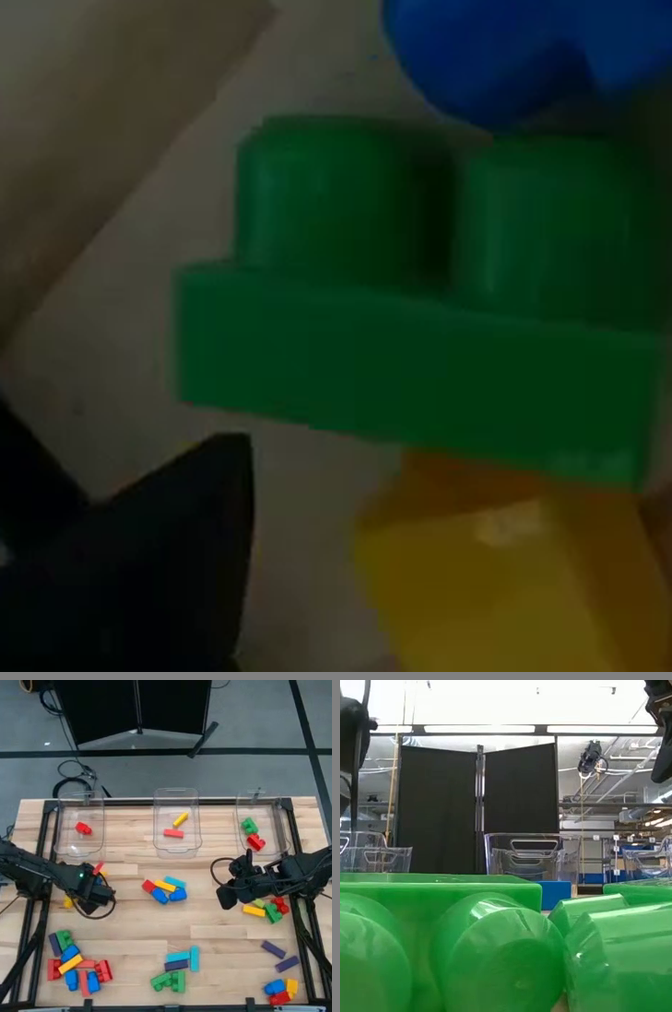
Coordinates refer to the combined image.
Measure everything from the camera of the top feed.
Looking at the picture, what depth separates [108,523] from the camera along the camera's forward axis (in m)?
0.079

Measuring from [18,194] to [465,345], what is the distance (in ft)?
0.328

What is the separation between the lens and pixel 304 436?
0.169 m

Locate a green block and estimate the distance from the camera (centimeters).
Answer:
[430,298], 11.9 centimeters

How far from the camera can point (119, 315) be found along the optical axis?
17.8cm

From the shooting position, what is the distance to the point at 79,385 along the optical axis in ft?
0.618

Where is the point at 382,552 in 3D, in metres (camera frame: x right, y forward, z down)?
(0.007, 0.140, 0.032)

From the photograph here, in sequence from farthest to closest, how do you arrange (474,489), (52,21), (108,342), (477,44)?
(108,342)
(52,21)
(474,489)
(477,44)

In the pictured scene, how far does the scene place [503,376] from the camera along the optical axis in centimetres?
11.6

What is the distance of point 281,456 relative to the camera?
0.568 feet

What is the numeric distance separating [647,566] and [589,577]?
0.019 meters

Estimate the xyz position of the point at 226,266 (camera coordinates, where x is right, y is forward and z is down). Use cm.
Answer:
(-1.5, 13.4, -1.0)

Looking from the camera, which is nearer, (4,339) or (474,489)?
(474,489)

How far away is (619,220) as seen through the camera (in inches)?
4.24

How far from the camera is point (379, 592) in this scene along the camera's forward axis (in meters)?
0.144

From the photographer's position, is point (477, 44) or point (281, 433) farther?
point (281, 433)

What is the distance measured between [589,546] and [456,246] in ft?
0.153
